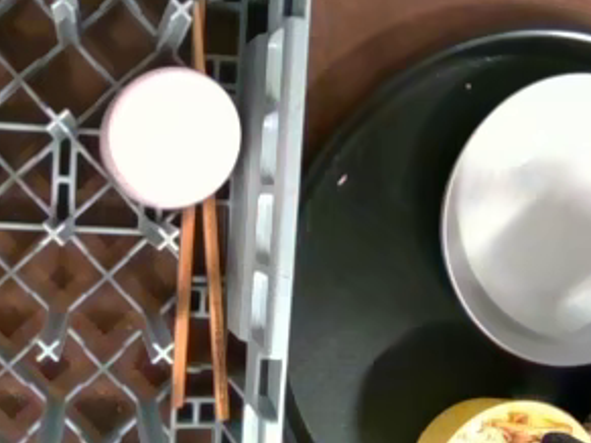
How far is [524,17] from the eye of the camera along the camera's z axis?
1.491ft

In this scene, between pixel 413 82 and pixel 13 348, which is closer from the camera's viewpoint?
pixel 13 348

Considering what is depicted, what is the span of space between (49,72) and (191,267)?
0.452 feet

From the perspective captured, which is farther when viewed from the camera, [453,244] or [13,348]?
[453,244]

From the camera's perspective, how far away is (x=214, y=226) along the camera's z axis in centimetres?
37.6

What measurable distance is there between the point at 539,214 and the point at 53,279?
1.033 ft

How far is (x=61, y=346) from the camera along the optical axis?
1.174ft

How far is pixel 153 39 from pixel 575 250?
1.018ft

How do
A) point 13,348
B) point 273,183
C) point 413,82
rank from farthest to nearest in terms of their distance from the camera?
point 413,82 > point 13,348 > point 273,183

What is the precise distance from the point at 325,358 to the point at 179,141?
198mm

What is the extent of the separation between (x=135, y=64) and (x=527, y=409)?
318 mm

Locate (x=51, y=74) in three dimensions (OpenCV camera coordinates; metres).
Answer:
(-0.138, -0.084, 0.363)

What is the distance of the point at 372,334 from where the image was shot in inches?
16.98

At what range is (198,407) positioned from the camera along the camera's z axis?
0.386 m

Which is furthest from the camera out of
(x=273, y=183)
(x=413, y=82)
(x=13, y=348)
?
(x=413, y=82)

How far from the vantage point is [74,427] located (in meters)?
0.368

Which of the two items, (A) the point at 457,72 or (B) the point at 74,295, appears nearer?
(B) the point at 74,295

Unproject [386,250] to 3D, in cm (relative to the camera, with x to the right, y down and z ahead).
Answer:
(5.7, 1.9, 43.1)

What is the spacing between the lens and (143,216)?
14.68 inches

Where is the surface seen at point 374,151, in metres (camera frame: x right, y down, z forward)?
(0.048, -0.044, 0.425)

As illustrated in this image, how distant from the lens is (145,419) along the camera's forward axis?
1.214 feet

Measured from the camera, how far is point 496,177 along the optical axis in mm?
447
